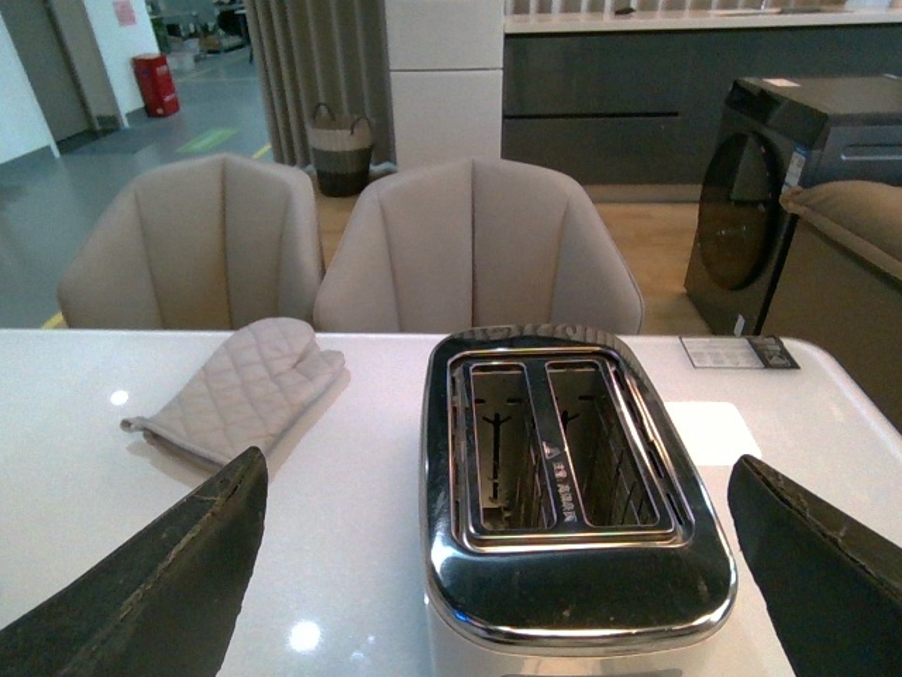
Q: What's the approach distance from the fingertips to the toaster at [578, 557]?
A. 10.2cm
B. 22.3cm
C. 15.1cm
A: A
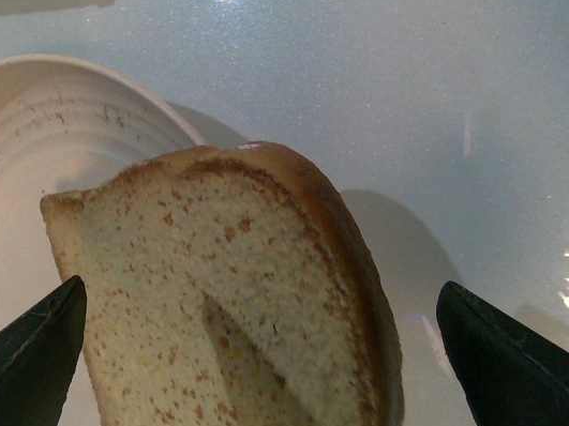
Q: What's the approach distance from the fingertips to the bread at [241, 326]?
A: 1.1cm.
